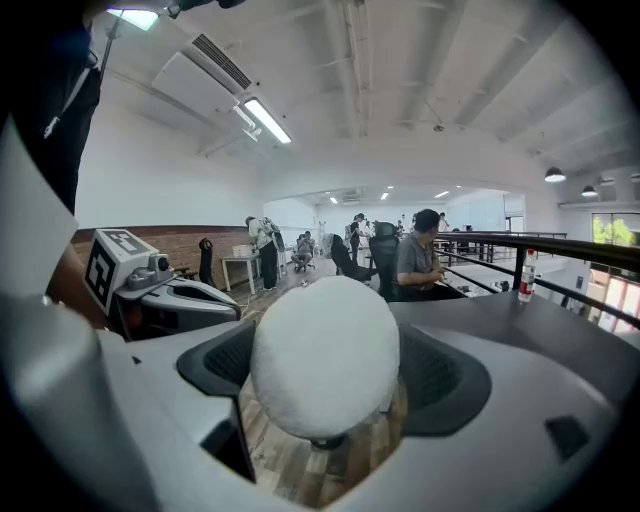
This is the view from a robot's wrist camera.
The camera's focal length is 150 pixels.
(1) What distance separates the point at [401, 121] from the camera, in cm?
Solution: roughly 256cm
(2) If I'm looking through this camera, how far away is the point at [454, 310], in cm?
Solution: roughly 49cm
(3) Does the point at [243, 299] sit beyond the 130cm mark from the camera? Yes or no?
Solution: yes
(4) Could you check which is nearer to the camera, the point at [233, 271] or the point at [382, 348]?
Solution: the point at [382, 348]
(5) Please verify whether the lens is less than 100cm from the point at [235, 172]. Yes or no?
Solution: no
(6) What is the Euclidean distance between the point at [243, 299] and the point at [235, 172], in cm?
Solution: roughly 282cm
